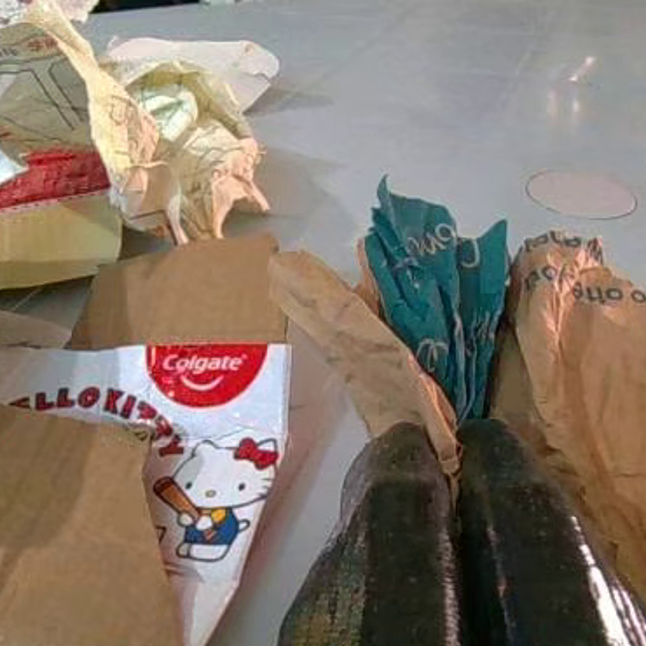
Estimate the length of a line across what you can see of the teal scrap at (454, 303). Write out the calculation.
Actual size ≈ 2.1 cm
Edges: (378, 290), (502, 312)
Size in pixels = √((502 - 378)² + (312 - 290)²) = 126 px
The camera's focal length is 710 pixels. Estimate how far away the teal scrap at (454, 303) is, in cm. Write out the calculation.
Depth = focal length · actual size / size in pixels = 710 · 2.1 / 126 = 11.8 cm
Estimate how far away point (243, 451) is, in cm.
16.1
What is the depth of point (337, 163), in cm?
32.0
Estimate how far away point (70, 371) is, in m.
0.18
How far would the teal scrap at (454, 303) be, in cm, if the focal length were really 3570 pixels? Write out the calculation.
Depth = focal length · actual size / size in pixels = 3570 · 2.1 / 126 = 59.5 cm
